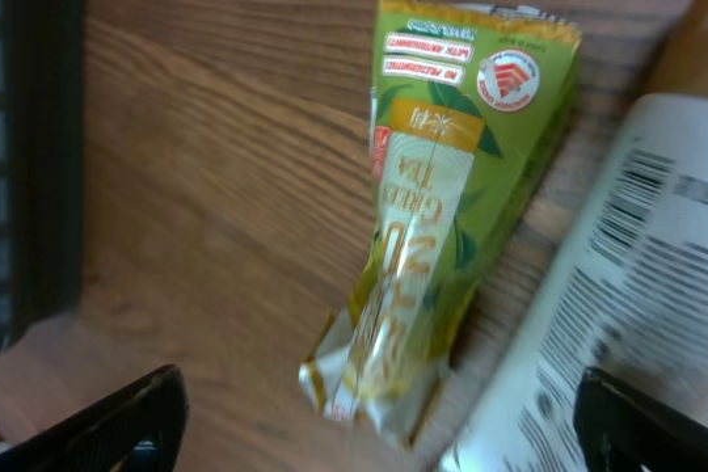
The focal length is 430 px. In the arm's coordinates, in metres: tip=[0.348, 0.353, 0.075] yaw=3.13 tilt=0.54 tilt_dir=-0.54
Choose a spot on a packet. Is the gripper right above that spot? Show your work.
Packet: at (475, 60)
Going straight down, the gripper lands at: (423, 345)
Error right in the picture ≈ 0.011 m
Error up in the picture ≈ 0.074 m
Picture right, in the arm's axes = (cos(yaw), sin(yaw)) = (cos(3.13), sin(3.13)) = (-1.000, 0.012)
Picture up, in the arm's axes = (-sin(yaw), cos(yaw)) = (-0.012, -1.000)
Move = error right * picture right + error up * picture up = 0.011 * (-1.000, 0.012) + 0.074 * (-0.012, -1.000) = (-0.012, -0.074) m
New position = tip + move = (0.348, 0.353) + (-0.012, -0.074) = (0.336, 0.279) m
Distance to move = sqrt((-0.012)^2 + (-0.074)^2) = 0.075 m
Lined up (within 0.02 m)? 0.075 >= 0.02, so no
